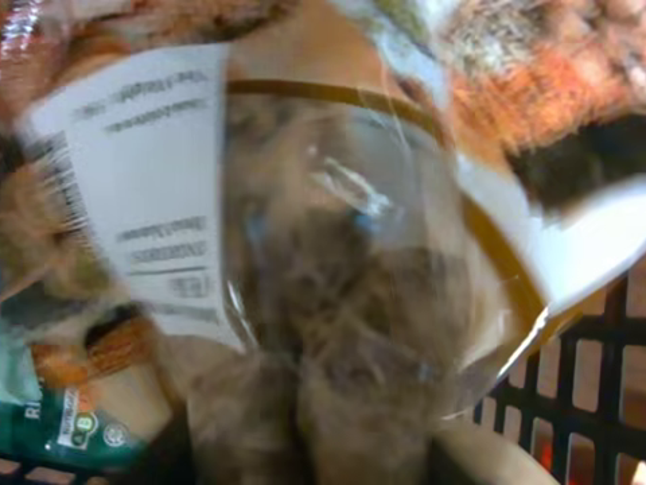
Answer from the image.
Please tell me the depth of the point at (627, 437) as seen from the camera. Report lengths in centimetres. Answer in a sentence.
The depth of the point at (627, 437) is 14.7 cm.
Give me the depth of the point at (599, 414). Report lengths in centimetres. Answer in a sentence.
The z-distance from the camera to the point at (599, 414) is 15.9 cm.
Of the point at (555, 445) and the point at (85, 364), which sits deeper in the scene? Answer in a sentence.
Given the point at (555, 445) and the point at (85, 364), the farther one from the lens is the point at (85, 364).
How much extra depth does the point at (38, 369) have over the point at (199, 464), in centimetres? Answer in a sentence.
How much farther the point at (38, 369) is than the point at (199, 464) from the camera: 16.8 cm.
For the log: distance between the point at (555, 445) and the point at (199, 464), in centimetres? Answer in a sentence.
Measured point to point, the point at (555, 445) and the point at (199, 464) are 16.5 cm apart.
